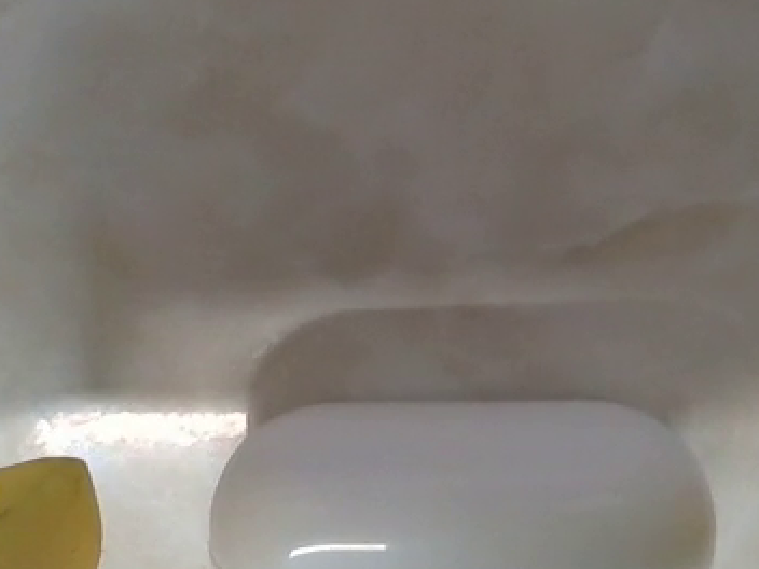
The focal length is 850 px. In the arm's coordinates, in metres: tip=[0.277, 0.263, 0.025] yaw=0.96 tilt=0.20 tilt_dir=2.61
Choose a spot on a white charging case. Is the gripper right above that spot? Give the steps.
White charging case: at (402, 546)
Where the gripper would land: (439, 499)
Gap right in the picture ≈ -0.004 m
Gap up in the picture ≈ -0.004 m
Picture right, in the arm's axes = (cos(yaw), sin(yaw)) = (cos(0.96), sin(0.96)) = (0.574, 0.819)
Picture up, in the arm's axes = (-sin(yaw), cos(yaw)) = (-0.819, 0.574)
Move = gap right * picture right + gap up * picture up = -0.004 * (0.574, 0.819) + (-0.004) * (-0.819, 0.574) = (0.001, -0.006) m
Target = tip + move = (0.277, 0.263) + (0.001, -0.006) = (0.278, 0.257) m
Distance to move = sqrt(0.001^2 + (-0.006)^2) = 0.006 m
Lined up (within 0.02 m)? 0.006 < 0.02, so yes
